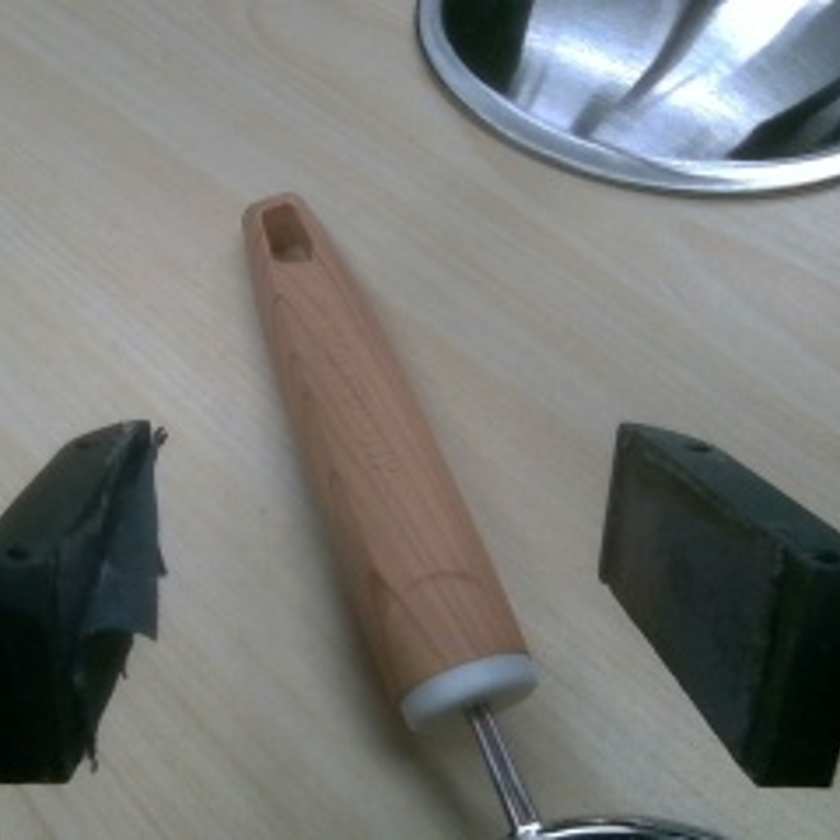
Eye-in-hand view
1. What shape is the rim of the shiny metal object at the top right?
The rim is curved, like part of a circle or oval.
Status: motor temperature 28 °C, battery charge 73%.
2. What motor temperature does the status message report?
28 °C
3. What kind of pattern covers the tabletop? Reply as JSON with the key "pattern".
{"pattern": "wood grain"}
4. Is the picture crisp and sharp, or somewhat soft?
Somewhat soft
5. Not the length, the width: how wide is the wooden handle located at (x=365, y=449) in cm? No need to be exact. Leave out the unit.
2
